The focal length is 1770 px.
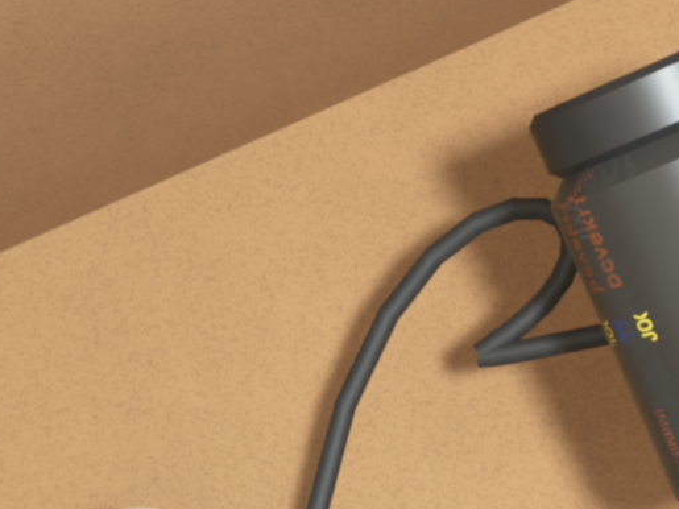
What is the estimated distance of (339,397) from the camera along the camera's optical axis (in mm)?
453

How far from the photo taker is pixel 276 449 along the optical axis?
1.579 feet

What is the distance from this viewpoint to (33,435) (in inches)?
19.13

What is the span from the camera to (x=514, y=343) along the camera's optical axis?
43.8 centimetres

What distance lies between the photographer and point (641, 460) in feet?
1.558

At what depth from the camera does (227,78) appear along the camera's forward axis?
1.473ft

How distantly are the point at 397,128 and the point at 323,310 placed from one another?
0.184 ft

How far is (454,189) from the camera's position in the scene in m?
0.496

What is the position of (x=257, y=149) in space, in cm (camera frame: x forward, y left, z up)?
(50.1, 2.3, 3.0)

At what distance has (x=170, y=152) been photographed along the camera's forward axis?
482 mm

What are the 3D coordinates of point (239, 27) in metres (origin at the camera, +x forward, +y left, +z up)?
(0.421, 0.024, 0.054)

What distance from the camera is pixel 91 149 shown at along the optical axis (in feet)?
1.492

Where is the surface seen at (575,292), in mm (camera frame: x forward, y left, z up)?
(487, -65, -10)
